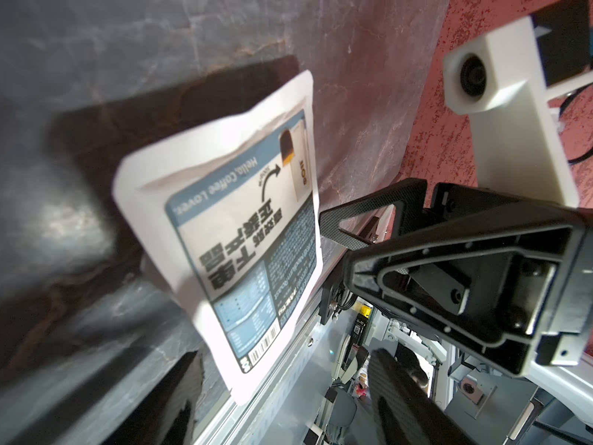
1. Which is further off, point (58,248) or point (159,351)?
Point (159,351).
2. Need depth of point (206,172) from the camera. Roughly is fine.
Roughly 7 cm.
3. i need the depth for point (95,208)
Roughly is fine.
Roughly 6 cm.
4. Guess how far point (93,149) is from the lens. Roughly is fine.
Roughly 6 cm.
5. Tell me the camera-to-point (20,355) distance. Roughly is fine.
Roughly 6 cm.
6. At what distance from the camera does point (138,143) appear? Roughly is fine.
Roughly 7 cm.
